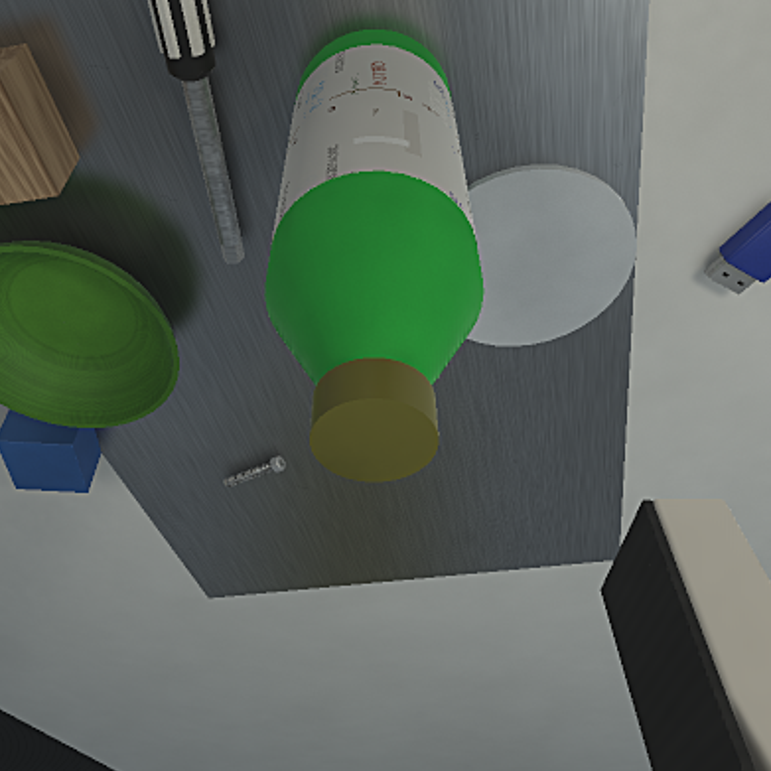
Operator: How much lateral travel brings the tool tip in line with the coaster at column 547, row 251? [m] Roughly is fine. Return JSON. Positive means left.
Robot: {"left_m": -0.10}
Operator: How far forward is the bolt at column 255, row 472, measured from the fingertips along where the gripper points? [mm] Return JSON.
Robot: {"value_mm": 230}
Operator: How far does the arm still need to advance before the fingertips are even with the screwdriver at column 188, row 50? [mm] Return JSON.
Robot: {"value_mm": 209}
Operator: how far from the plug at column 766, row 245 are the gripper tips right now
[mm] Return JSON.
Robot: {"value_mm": 303}
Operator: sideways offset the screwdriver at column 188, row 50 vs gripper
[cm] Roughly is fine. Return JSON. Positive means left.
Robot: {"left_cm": 4}
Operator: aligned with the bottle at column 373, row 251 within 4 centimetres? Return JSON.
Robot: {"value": true}
